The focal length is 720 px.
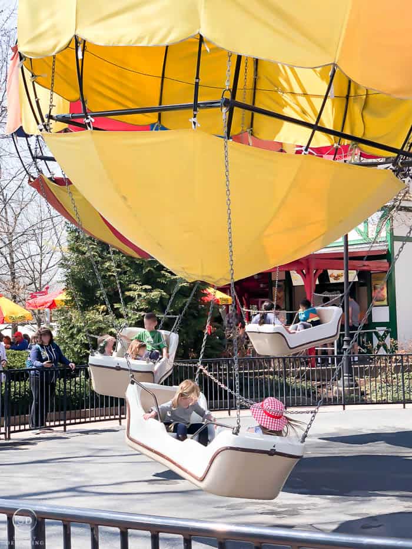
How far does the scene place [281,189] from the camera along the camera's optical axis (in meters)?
7.40

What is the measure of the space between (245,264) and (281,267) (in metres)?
18.0

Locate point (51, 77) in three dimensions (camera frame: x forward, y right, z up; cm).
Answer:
(995, -214, 273)

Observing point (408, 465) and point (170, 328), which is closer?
point (408, 465)

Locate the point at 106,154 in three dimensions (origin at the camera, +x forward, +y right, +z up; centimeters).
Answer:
(731, -102, 122)

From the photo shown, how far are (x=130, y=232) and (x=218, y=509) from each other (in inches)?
126

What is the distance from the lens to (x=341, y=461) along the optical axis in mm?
10875

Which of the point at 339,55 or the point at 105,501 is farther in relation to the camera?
the point at 105,501

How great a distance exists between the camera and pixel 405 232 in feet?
88.2

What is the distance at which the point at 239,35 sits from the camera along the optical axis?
6.56m

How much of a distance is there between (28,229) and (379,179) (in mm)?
17962

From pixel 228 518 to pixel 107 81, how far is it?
7.28 metres

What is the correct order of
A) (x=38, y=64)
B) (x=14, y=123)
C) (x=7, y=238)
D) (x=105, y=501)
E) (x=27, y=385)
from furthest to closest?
(x=7, y=238)
(x=27, y=385)
(x=14, y=123)
(x=38, y=64)
(x=105, y=501)

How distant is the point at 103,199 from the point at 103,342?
21.2 ft

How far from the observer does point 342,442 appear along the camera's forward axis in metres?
12.7

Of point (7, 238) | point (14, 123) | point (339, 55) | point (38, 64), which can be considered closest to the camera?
point (339, 55)

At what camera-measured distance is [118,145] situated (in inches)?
284

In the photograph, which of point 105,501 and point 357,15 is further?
point 105,501

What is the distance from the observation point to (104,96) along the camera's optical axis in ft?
38.3

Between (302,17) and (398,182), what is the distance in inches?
97.4

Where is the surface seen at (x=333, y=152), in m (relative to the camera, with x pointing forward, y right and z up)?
(14.24, 2.53, 2.43)

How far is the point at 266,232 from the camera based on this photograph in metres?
7.84

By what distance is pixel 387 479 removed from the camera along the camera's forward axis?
9.35 metres
